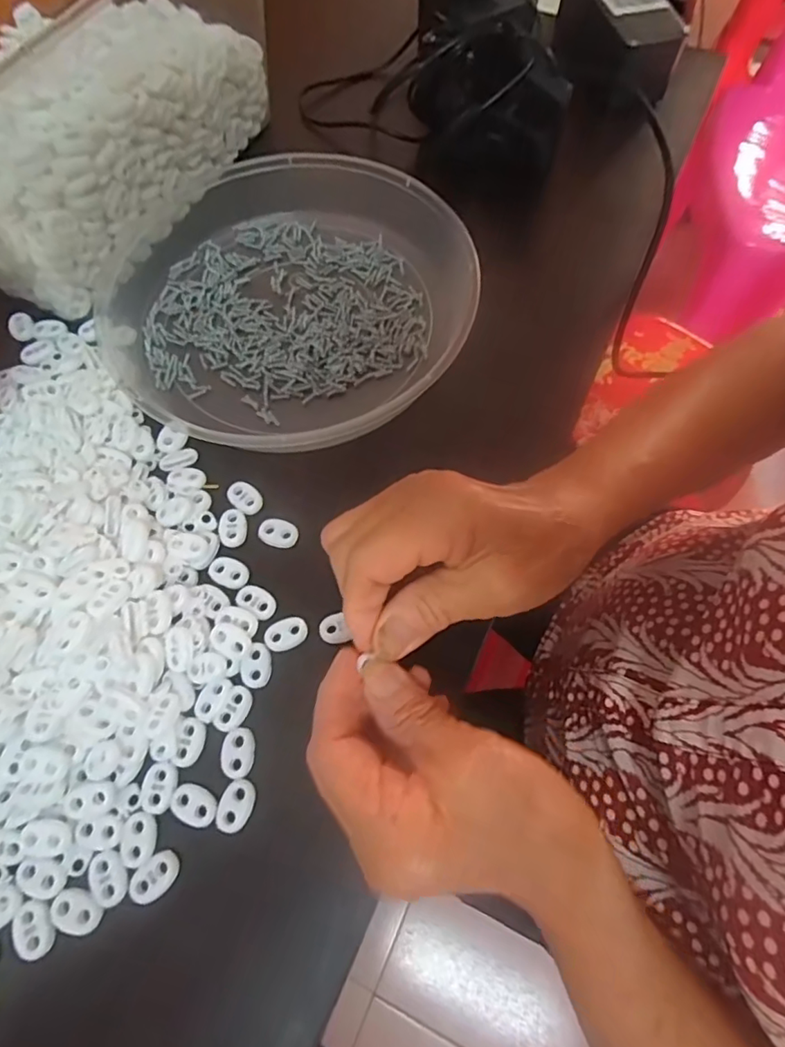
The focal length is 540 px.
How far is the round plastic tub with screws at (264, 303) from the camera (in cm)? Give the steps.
Opposite edges: (101, 308), (478, 305)
Physical size ≈ 24.9 cm
Size in the image = √((478 − 101)² + (308 − 305)²) = 377 px
Distance = focal length × physical size ÷ size in the image = 540 × 24.9 ÷ 377 = 35.7 cm
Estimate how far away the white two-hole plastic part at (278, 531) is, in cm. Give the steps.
Opposite edges: (257, 533), (298, 533)
Physical size ≈ 2.3 cm
Size in the image = 298 − 257 = 41 px
Distance = focal length × physical size ÷ size in the image = 540 × 2.3 ÷ 41 = 30.3 cm
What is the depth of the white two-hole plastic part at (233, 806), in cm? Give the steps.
Opposite edges: (245, 779), (225, 833)
Physical size ≈ 2.7 cm
Size in the image = √((245 − 225)² + (833 − 779)²) = 58 px
Distance = focal length × physical size ÷ size in the image = 540 × 2.7 ÷ 58 = 25.1 cm
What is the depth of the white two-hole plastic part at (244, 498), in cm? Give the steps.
Opposite edges: (228, 488), (261, 508)
Physical size ≈ 2.3 cm
Size in the image = √((261 − 228)² + (508 − 488)²) = 39 px
Distance = focal length × physical size ÷ size in the image = 540 × 2.3 ÷ 39 = 31.8 cm
